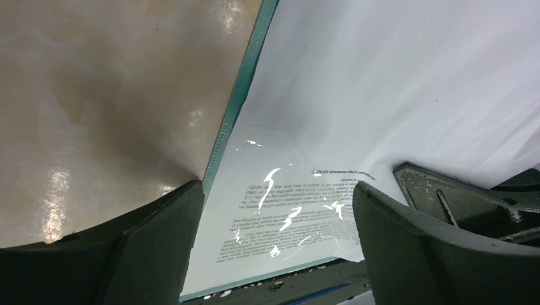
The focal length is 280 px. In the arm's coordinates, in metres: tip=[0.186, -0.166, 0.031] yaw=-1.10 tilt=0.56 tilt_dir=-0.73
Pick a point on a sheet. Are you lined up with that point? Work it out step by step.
Sheet: pixel (396, 81)
Where the gripper would land: (256, 165)
Offset right in the picture ≈ 0.101 m
Offset up in the picture ≈ 0.033 m
Picture right, in the arm's axes = (cos(yaw), sin(yaw)) = (cos(-1.10), sin(-1.10)) = (0.454, -0.891)
Picture up, in the arm's axes = (-sin(yaw), cos(yaw)) = (0.891, 0.454)
Move = offset right × picture right + offset up × picture up = 0.101 × (0.454, -0.891) + 0.033 × (0.891, 0.454) = (0.075, -0.075) m
New position = tip + move = (0.186, -0.166) + (0.075, -0.075) = (0.261, -0.241) m
Distance to move = √(0.075² + (-0.075)²) = 0.106 m
Lined up (within 0.02 m)? 0.106 ≥ 0.02, so no
